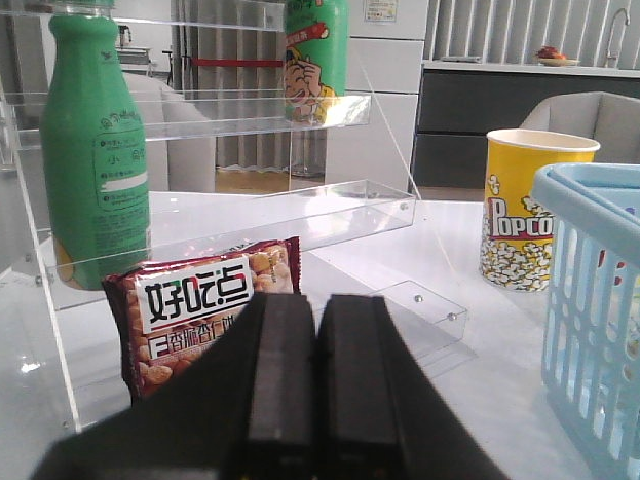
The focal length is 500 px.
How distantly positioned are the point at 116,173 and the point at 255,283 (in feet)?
0.395

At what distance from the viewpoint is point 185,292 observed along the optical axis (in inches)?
13.28

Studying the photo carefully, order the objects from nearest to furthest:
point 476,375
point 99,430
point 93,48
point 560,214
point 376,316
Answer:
point 99,430 → point 376,316 → point 93,48 → point 560,214 → point 476,375

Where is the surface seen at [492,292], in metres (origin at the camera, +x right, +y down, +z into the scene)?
(0.205, 0.062, 0.606)

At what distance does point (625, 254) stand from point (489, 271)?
364 millimetres

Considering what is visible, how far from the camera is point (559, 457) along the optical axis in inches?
14.50

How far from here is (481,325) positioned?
1.755 ft

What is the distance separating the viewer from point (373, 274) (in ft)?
2.101

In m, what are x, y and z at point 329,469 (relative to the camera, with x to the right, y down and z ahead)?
(0.001, 0.031, 0.071)

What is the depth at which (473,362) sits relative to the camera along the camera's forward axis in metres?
0.472

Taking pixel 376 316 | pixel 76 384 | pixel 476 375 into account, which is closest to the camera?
pixel 376 316

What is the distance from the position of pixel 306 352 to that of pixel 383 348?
14mm

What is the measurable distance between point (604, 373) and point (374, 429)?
0.320 metres

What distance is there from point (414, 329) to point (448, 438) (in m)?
0.460

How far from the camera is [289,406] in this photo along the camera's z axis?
77 mm

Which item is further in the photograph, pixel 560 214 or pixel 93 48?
pixel 560 214

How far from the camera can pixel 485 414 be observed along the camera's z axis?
1.337ft

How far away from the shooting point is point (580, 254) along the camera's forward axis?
0.345 metres

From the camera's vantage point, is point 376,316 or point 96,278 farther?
point 96,278

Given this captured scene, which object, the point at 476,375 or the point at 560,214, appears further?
the point at 476,375

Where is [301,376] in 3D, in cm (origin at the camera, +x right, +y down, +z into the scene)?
(-0.3, 2.3, 8.5)

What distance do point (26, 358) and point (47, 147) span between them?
0.724 ft

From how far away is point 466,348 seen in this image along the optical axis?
1.618ft
